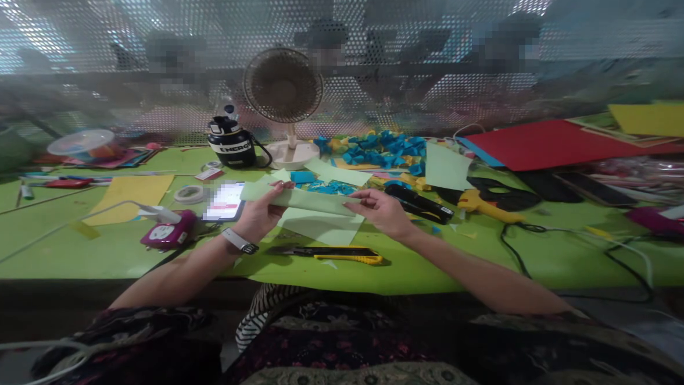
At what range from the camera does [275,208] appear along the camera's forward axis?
31.2 cm

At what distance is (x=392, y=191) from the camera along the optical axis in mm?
427

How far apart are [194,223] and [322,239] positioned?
277mm

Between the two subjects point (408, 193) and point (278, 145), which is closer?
point (408, 193)

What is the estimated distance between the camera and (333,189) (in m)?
0.473

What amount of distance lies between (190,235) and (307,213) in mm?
245

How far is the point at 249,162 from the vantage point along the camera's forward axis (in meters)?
0.511

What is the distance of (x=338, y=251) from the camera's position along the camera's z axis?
12.20 inches

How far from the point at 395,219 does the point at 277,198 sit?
0.631 feet

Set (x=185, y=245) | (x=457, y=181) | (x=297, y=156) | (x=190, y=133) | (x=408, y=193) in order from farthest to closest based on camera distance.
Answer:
(x=190, y=133) → (x=297, y=156) → (x=457, y=181) → (x=408, y=193) → (x=185, y=245)

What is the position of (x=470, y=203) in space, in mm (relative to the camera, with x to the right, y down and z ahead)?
(272, 34, 444)

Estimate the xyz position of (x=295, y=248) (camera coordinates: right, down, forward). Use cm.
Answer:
(-8.3, 13.3, 30.9)

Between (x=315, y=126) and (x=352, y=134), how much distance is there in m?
0.186

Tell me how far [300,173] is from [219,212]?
24.5cm

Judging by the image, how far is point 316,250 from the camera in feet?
1.006

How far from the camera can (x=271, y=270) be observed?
0.923 feet

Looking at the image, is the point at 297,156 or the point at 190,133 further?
the point at 190,133

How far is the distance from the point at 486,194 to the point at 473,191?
6.1 centimetres

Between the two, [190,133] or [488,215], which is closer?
[488,215]

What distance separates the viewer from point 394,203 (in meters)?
0.297

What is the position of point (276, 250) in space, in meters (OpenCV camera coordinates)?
(-0.120, 0.141, 0.310)

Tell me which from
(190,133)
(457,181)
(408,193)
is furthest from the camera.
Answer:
(190,133)

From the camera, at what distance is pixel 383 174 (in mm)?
559
